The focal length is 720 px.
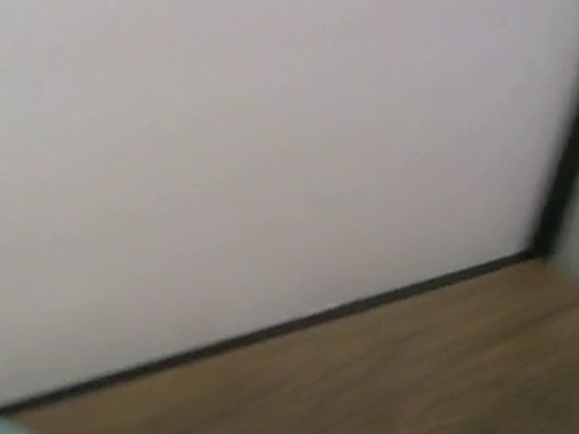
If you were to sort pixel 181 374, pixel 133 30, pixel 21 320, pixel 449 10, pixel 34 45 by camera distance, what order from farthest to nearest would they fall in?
pixel 449 10
pixel 181 374
pixel 21 320
pixel 133 30
pixel 34 45

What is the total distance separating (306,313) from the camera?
2.560 ft

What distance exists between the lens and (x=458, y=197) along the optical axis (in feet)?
2.755

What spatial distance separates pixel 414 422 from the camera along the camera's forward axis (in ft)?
2.036

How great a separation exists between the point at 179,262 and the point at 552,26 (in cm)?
46.2

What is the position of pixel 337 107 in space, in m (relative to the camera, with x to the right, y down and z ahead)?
(0.042, -0.097, 0.678)

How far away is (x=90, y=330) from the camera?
625 mm

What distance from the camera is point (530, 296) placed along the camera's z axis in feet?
2.711

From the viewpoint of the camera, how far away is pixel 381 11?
25.96 inches

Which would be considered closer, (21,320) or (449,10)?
(21,320)

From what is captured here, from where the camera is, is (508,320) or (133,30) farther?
(508,320)

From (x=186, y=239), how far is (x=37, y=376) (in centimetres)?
18.0

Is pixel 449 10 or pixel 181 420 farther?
pixel 449 10

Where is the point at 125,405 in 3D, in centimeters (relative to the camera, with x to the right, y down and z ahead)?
(-14.1, 16.2, 59.7)

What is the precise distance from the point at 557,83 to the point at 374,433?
46.5 centimetres

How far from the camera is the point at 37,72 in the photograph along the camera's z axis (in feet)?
1.653

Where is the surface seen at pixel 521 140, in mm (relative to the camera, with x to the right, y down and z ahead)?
(260, -83, 857)

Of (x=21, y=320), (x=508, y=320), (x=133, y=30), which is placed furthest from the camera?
(x=508, y=320)

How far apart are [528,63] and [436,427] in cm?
40.7

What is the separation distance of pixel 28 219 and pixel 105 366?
17.8cm

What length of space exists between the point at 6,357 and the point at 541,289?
588 mm

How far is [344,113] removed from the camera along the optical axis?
2.247ft

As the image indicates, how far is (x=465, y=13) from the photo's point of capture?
2.353ft
